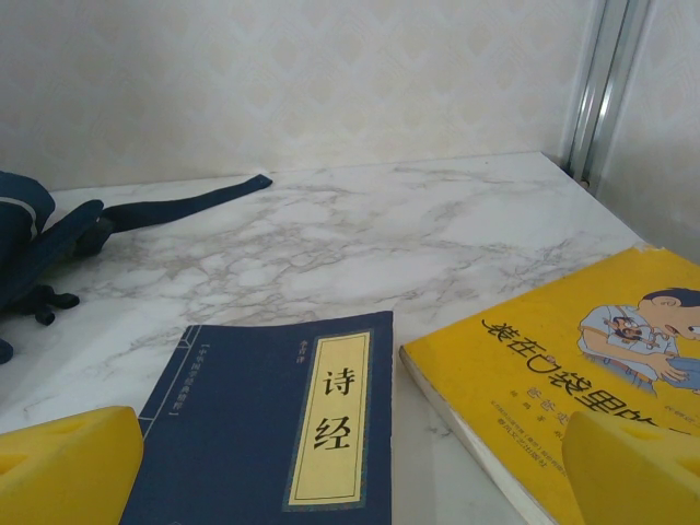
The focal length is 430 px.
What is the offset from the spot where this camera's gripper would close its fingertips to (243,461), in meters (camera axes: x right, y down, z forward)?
(-0.048, 0.051, 0.097)

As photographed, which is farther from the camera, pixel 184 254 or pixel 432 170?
pixel 432 170

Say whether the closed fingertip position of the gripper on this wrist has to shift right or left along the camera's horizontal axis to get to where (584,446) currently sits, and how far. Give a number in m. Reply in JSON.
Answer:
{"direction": "right", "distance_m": 0.047}

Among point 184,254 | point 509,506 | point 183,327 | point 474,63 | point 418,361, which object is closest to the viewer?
point 509,506

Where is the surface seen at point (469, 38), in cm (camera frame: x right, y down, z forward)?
(11.6, -22.0, 41.4)

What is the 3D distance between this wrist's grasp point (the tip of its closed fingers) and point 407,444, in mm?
127

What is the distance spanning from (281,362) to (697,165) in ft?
1.180

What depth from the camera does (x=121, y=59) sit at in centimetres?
40.7

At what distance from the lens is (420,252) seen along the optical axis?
341mm

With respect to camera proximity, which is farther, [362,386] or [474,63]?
[474,63]

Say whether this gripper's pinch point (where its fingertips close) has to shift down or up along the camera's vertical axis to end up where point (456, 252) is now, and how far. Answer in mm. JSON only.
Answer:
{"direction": "up", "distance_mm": 47}

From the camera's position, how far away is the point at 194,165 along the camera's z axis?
477mm

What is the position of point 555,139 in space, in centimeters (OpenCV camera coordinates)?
(23.1, -14.3, 48.2)

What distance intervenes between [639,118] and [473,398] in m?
0.356

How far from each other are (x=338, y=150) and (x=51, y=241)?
28.6 centimetres

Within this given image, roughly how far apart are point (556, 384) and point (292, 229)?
0.246 m

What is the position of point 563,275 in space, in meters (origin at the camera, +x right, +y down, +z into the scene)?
(0.153, 0.006, 0.306)

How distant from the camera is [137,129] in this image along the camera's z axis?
1.472ft

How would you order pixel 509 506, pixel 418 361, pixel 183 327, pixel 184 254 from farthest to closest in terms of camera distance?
1. pixel 184 254
2. pixel 183 327
3. pixel 418 361
4. pixel 509 506

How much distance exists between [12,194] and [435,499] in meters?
0.381

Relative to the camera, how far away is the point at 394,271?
1.053 feet

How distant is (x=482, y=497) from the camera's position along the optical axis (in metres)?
0.184

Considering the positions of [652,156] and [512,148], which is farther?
[512,148]

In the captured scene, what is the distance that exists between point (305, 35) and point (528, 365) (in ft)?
1.155

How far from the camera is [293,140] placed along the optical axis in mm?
467

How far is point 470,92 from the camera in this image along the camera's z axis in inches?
17.56

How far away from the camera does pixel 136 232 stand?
0.392 m
